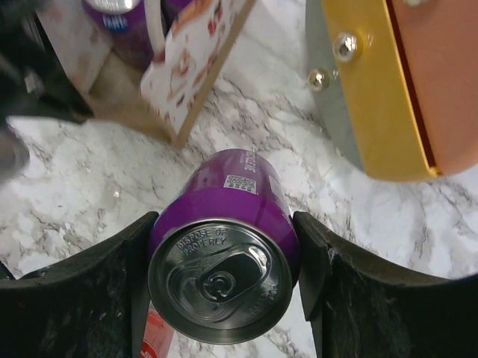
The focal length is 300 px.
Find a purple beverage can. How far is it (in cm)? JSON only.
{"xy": [225, 253], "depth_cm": 10.6}
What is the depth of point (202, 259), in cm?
10.6
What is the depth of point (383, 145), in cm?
23.3
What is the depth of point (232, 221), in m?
0.102
